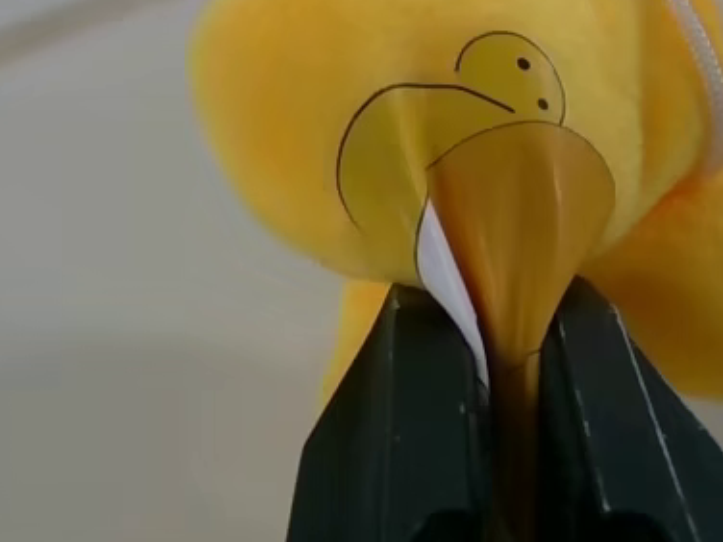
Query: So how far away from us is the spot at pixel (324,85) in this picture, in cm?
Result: 8.1 centimetres.
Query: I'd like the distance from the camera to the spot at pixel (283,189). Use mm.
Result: 86 millimetres.
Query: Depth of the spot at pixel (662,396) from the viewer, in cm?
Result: 6.4 centimetres.
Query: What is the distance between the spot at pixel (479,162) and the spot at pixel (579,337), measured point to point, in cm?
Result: 2.0 centimetres.
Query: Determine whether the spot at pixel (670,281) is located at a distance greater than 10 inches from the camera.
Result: Nope.
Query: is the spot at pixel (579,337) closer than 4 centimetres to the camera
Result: Nope.
